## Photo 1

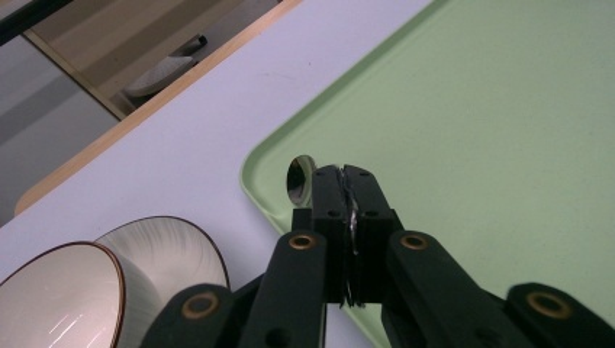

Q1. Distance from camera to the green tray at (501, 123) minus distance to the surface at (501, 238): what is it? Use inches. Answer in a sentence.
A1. Seen from the camera, the green tray at (501, 123) lies further off than the surface at (501, 238) by about 1.6 in.

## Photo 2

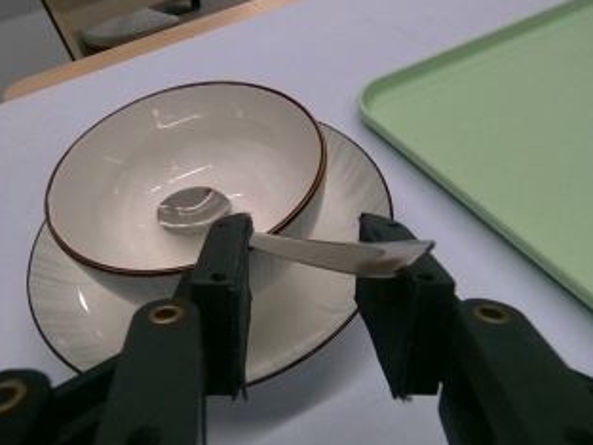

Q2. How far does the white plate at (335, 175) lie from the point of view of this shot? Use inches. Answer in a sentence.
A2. The camera sees the white plate at (335, 175) at a depth of 9.1 in.

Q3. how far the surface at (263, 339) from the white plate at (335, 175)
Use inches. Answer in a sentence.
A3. The distance separating the surface at (263, 339) and the white plate at (335, 175) is roughly 3.9 in.

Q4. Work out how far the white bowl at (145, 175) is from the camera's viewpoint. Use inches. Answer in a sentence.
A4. Judging by eye, the white bowl at (145, 175) is 7.9 in from the camera.

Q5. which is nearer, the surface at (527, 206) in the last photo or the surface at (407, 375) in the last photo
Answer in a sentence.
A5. Measured from the camera, the closer of the surface at (527, 206) in the last photo and the surface at (407, 375) in the last photo is the surface at (407, 375) in the last photo.

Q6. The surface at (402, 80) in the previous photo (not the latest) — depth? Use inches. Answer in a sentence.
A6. The surface at (402, 80) in the previous photo (not the latest) is at a depth of 10.4 in.

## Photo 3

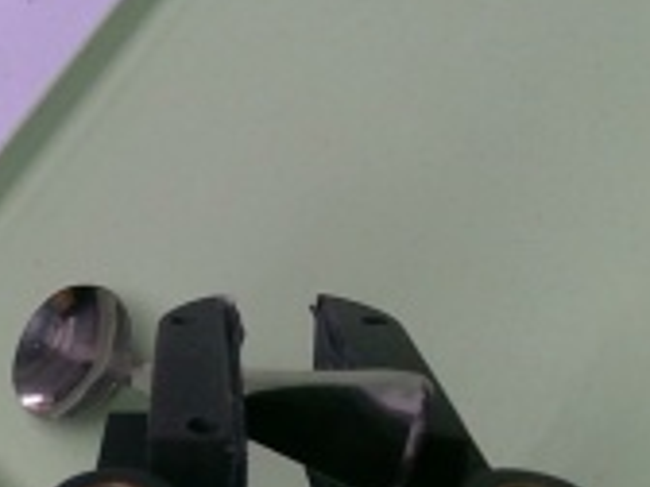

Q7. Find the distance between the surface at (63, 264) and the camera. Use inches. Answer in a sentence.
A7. Judging by eye, the surface at (63, 264) is 9.0 in from the camera.

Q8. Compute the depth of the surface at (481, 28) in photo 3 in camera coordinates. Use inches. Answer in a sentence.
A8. From the lens, the surface at (481, 28) in photo 3 is about 8.6 in away.

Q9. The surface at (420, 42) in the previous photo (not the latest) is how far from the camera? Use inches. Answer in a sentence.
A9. The surface at (420, 42) in the previous photo (not the latest) is at a depth of 14.0 in.

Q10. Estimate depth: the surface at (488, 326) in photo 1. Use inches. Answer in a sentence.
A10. From where the picture was taken, the surface at (488, 326) in photo 1 is about 1.9 in away.

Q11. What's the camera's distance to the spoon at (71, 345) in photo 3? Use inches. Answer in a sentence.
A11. The range from the camera to the spoon at (71, 345) in photo 3 is 7.7 in.

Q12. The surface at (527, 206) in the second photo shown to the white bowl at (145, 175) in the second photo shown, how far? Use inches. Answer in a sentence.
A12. From the surface at (527, 206) in the second photo shown to the white bowl at (145, 175) in the second photo shown it is 7.8 in.

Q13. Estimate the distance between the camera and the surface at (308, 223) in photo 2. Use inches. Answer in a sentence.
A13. Judging by eye, the surface at (308, 223) in photo 2 is 6.1 in from the camera.

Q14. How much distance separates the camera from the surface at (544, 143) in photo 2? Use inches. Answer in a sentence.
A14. The image puts the surface at (544, 143) in photo 2 at a depth of 10.1 in.

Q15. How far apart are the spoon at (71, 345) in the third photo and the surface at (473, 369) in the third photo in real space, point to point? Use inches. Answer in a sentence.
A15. distance from the spoon at (71, 345) in the third photo to the surface at (473, 369) in the third photo is roughly 3.7 in

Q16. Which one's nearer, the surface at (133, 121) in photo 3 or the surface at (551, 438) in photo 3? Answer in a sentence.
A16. Between the surface at (133, 121) in photo 3 and the surface at (551, 438) in photo 3, the one that comes first in depth is the surface at (551, 438) in photo 3.

